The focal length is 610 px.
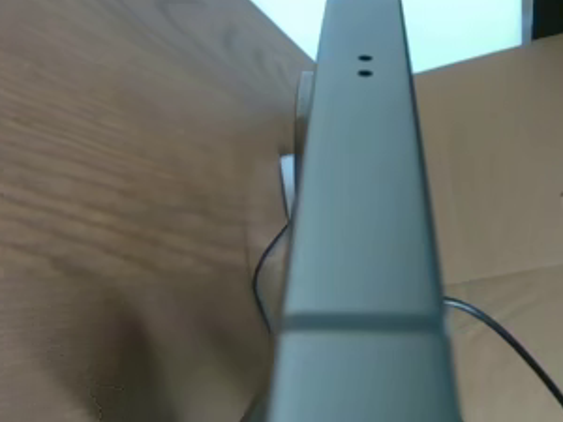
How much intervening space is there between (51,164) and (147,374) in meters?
0.160

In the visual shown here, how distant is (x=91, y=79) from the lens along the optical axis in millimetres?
455

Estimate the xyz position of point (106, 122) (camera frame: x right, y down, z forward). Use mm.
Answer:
(-125, -65, 462)

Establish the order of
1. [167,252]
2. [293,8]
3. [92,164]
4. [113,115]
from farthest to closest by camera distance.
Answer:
1. [293,8]
2. [167,252]
3. [113,115]
4. [92,164]

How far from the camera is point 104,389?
1.348ft

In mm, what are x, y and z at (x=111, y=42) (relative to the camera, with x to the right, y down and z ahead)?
(-130, -132, 488)

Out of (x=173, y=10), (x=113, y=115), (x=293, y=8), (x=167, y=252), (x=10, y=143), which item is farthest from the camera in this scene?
(x=293, y=8)

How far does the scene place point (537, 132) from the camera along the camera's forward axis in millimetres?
1054

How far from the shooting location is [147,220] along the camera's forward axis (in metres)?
0.488

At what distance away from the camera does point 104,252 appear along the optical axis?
0.434m

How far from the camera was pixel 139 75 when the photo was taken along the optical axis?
516 millimetres

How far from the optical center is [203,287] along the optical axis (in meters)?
0.548

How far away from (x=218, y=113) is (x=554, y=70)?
715 mm

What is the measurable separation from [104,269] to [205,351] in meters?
0.139

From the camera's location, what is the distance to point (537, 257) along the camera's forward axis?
3.399ft

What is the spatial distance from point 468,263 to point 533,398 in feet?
0.822

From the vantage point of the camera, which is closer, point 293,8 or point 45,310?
point 45,310

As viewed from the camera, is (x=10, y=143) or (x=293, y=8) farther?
(x=293, y=8)

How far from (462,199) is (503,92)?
0.217 metres

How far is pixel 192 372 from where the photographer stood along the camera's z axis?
0.508 meters

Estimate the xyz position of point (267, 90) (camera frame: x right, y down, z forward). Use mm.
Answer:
(-16, -157, 797)

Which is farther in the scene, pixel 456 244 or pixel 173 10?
pixel 456 244

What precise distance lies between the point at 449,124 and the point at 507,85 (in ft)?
0.431
